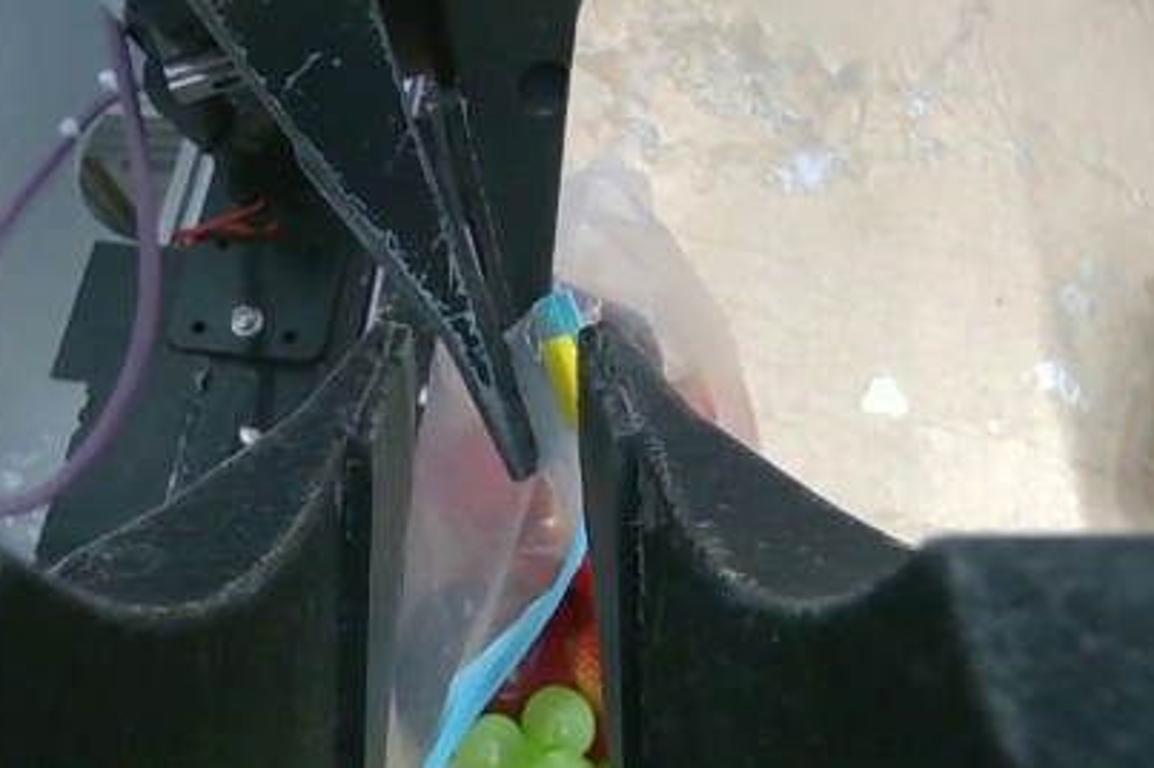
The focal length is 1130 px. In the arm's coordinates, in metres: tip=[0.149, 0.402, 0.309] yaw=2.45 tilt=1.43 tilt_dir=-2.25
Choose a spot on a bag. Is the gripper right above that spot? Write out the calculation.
Bag: pixel (525, 548)
Where the gripper would land: (520, 464)
Offset right in the image ≈ 0.001 m
Offset up in the image ≈ -0.012 m
Image right, in the arm's axes = (cos(yaw), sin(yaw)) = (cos(2.45), sin(2.45)) = (-0.770, 0.638)
Image up, in the arm's axes = (-sin(yaw), cos(yaw)) = (-0.638, -0.770)
Move = offset right × image right + offset up × image up = 0.001 × (-0.770, 0.638) + (-0.012) × (-0.638, -0.770) = (0.007, 0.010) m
Target = tip + move = (0.149, 0.402) + (0.007, 0.010) = (0.156, 0.412) m
Length of the move = √(0.007² + 0.010²) = 0.012 m
Lined up (within 0.02 m)? 0.012 < 0.02, so yes
